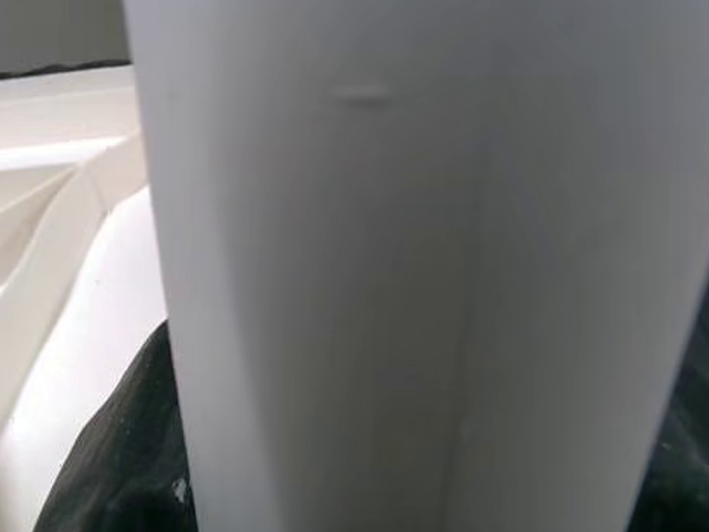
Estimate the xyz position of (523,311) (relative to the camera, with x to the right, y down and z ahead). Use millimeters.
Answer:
(14, 4, 54)

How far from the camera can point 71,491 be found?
0.059m

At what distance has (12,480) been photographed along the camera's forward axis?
6.45 inches

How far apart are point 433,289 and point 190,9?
0.029 metres

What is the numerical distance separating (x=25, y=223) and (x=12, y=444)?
0.115 meters

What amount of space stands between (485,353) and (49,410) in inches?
6.78

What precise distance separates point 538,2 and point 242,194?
0.087 ft

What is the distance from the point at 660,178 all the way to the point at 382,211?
2.3 cm

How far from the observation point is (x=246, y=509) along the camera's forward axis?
58mm

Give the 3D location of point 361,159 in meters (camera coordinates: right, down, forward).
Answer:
(0.000, -0.008, 0.048)

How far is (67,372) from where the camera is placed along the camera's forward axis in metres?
0.201

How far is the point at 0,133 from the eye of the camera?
32.9cm

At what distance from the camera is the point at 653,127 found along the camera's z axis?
49 millimetres

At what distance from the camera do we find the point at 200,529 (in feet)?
0.202

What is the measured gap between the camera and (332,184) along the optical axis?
0.049 meters

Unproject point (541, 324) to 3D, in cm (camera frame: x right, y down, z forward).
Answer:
(1.6, 0.5, 5.5)

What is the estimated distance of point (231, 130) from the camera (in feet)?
0.157
